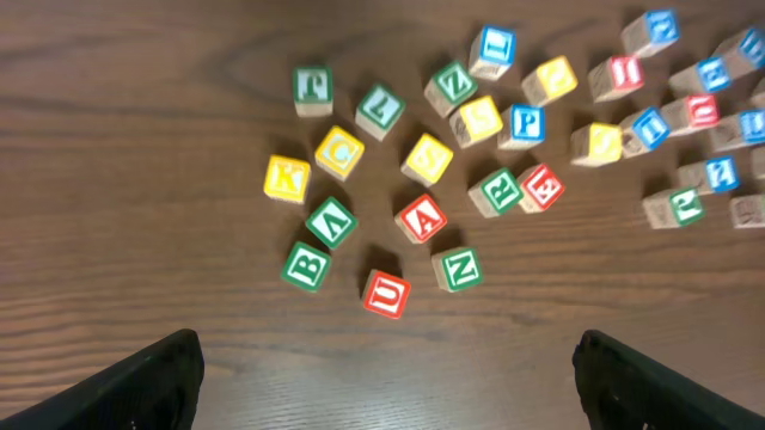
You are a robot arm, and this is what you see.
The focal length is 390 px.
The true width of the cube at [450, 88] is 3.9 cm.
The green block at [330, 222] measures 3.0 cm across.
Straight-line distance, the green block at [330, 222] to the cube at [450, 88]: 14.9 cm.
